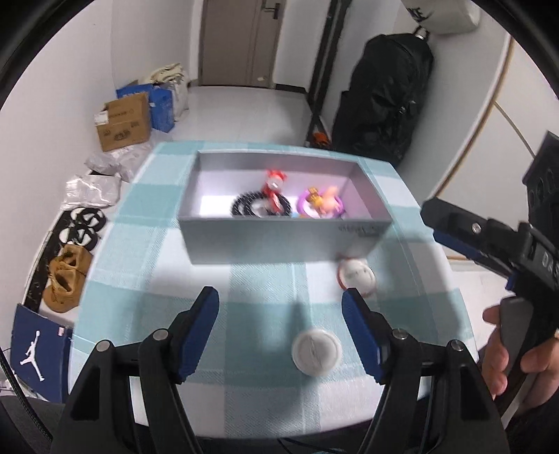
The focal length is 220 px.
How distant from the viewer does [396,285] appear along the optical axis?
20.2 cm

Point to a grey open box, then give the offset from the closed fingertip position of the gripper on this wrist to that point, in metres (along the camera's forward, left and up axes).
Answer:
(280, 238), offset (0.038, -0.001, 0.035)

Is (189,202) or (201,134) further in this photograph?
(201,134)

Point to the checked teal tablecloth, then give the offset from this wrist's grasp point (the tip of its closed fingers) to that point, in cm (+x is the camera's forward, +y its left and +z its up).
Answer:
[210, 279], offset (4.9, 6.0, -0.2)

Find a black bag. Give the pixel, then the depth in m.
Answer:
(381,101), 0.380 m

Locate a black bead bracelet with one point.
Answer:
[245,206]

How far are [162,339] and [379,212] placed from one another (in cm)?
20.0

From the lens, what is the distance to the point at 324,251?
7.59 inches

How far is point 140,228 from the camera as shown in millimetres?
197

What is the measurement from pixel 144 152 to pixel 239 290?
0.950 m

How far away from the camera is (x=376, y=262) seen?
0.218 metres

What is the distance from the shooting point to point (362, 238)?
0.184 m

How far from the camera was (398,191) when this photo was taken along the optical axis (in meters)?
0.314

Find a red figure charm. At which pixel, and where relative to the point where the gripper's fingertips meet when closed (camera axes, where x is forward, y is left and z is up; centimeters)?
[274,182], offset (9.5, 0.4, 9.5)

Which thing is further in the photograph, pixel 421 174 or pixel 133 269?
pixel 421 174

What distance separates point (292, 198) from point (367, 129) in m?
0.360

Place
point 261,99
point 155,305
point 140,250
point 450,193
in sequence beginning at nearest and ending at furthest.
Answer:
point 155,305
point 140,250
point 450,193
point 261,99

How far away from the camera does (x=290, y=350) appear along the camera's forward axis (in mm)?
152

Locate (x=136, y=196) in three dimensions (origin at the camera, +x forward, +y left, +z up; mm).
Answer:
(222, 177, 52)

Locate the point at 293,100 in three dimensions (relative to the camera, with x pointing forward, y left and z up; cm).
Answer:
(179.4, -14.5, 135.2)

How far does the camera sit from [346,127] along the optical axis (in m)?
0.511

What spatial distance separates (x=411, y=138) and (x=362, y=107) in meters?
0.153
